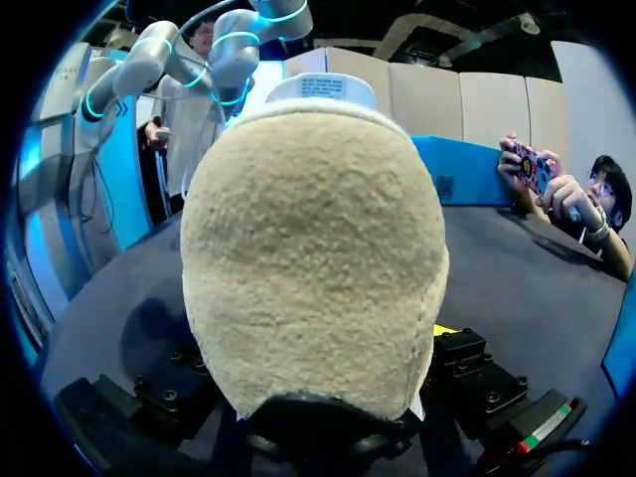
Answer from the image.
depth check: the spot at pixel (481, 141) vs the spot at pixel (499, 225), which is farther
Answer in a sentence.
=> It's the spot at pixel (481, 141).
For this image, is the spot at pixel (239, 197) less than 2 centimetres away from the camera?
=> nope
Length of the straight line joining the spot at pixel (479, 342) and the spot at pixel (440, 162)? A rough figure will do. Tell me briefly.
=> About 38 centimetres.
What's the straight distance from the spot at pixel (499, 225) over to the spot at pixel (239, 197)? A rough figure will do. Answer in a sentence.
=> They're about 40 centimetres apart.
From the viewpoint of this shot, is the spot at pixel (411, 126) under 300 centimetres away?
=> yep
